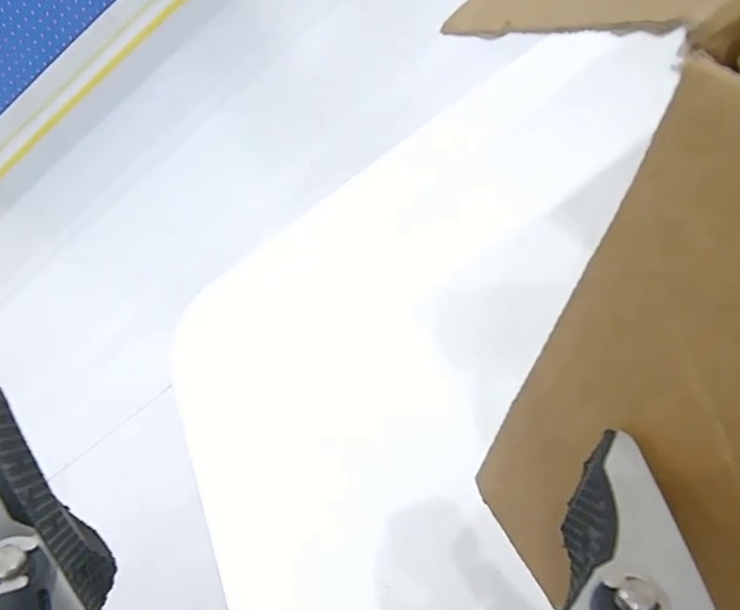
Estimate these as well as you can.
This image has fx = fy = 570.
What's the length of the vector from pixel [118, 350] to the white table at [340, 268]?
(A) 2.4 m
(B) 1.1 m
(B)
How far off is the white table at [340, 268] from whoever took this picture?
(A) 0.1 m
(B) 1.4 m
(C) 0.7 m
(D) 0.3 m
(C)
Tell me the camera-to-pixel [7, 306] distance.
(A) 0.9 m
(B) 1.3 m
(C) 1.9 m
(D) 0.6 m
(C)
